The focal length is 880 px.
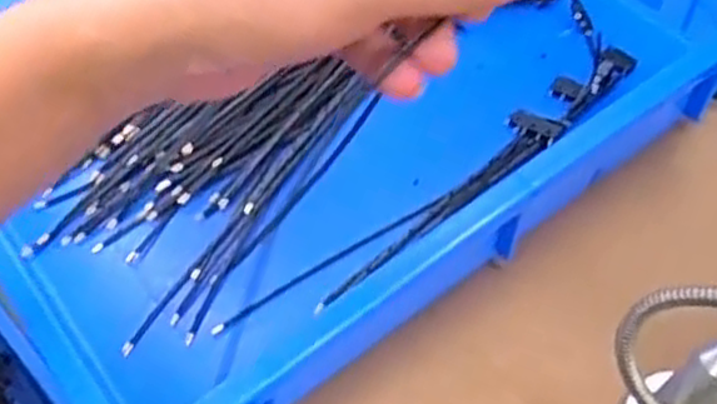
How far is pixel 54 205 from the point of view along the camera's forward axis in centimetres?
49.4

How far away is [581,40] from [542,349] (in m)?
0.216

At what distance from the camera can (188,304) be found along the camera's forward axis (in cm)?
46.3

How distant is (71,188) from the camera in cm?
50.2

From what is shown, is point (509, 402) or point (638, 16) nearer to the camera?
point (509, 402)

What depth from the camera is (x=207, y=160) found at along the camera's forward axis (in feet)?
1.671

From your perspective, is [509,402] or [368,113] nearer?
[509,402]

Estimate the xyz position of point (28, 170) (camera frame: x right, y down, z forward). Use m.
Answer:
(-0.109, -0.010, 0.282)

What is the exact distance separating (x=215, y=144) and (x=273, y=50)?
23.9 centimetres

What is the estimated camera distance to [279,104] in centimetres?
53.4

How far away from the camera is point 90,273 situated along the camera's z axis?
47.4 centimetres

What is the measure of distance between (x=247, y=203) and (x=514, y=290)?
0.496 feet

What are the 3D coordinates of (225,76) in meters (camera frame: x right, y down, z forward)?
(-0.044, -0.042, 0.289)

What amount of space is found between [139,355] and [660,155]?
0.306 metres

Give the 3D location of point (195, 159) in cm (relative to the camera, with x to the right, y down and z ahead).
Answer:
(-9.5, -2.5, 50.9)

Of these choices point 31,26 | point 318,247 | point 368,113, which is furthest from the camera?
point 368,113

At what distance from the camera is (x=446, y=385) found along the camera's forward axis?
446 millimetres

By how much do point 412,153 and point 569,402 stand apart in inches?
6.44

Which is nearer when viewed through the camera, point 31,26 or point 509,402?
point 31,26

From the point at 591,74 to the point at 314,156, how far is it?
176 mm

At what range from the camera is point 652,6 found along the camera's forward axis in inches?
22.45

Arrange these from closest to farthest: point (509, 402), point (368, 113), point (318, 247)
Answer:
point (509, 402) < point (318, 247) < point (368, 113)

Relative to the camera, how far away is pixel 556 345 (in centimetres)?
45.1
